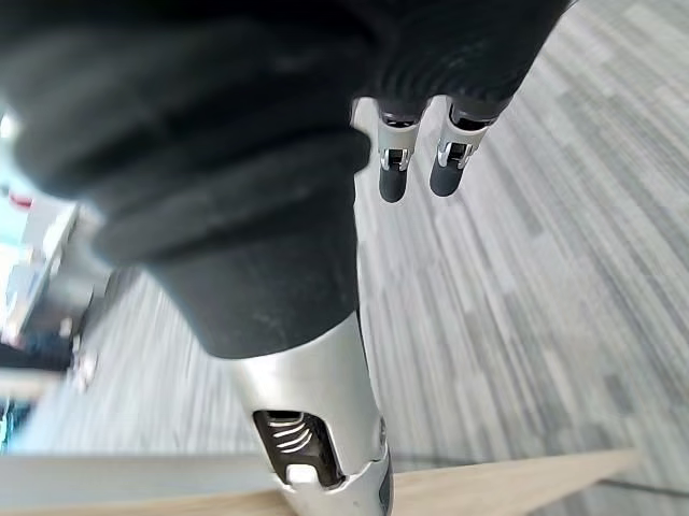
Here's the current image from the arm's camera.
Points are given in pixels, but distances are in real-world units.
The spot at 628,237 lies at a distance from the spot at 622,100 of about 318 mm.
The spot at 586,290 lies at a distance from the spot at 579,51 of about 606 mm.
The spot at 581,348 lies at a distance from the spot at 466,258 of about 300 mm.
